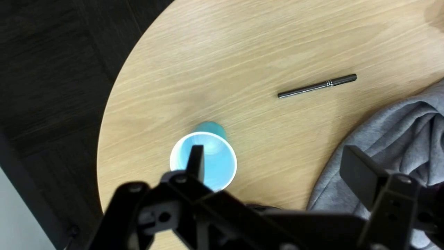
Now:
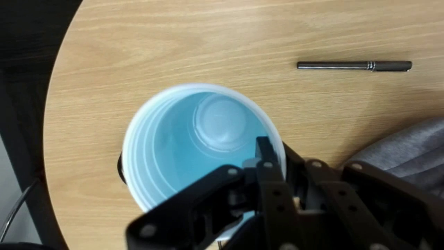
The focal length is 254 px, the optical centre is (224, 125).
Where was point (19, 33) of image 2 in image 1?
[22, 111]
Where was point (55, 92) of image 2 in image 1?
[103, 161]
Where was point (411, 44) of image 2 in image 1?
[352, 62]
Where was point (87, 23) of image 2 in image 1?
[118, 105]
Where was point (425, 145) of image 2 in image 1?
[383, 128]
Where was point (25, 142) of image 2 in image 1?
[50, 207]
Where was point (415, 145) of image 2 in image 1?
[376, 130]
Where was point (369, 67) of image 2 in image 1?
[328, 85]
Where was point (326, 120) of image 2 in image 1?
[310, 128]
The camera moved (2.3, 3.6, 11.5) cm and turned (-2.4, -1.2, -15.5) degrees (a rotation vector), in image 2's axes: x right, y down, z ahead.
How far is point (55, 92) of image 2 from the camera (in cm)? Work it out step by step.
Same point in image 1: (103, 161)
Lens distortion: small
Without the rotation = (103, 161) rotated by (2.4, 1.2, 15.5) degrees = (106, 118)
Parallax in x = 106 - 55 = 51 px
Pixels from centre = 106 - 224 = -118 px
Depth = (focal length * move right - pixels from centre * move ahead) / parallax = (254 * 2.3 - (-118) * 11.5) / 51 = (584.2 - (-1357)) / 51 = 1941.2 / 51 = 38.1 cm
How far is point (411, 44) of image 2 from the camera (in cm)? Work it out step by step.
Same point in image 1: (352, 62)
Lens distortion: small
Without the rotation = (352, 62) rotated by (2.4, 1.2, 15.5) degrees = (374, 88)
Parallax in y = 88 - 44 = 44 px
Pixels from centre = 88 - 125 = -37 px
Depth = (focal length * move down - pixels from centre * move ahead) / parallax = (254 * 3.6 - (-37) * 11.5) / 44 = (914.4 - (-425.5)) / 44 = 1339.9 / 44 = 30.5 cm
